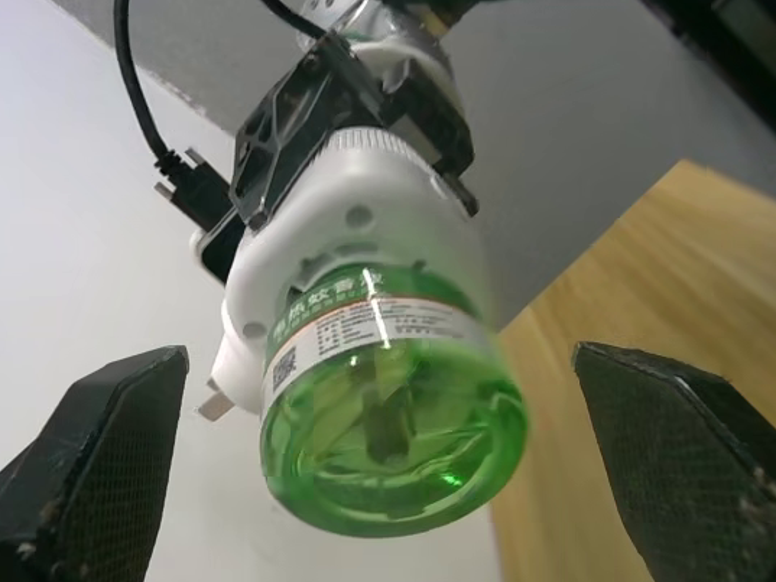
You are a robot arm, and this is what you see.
I need the width of the green liquid bottle near (396, 415).
A: 4.4 cm
B: 2.0 cm
A: 4.4 cm
Say the depth of the green liquid bottle near (396, 415).
A: 19.4 cm
B: 2.4 cm
C: 4.8 cm
D: 9.6 cm
D: 9.6 cm
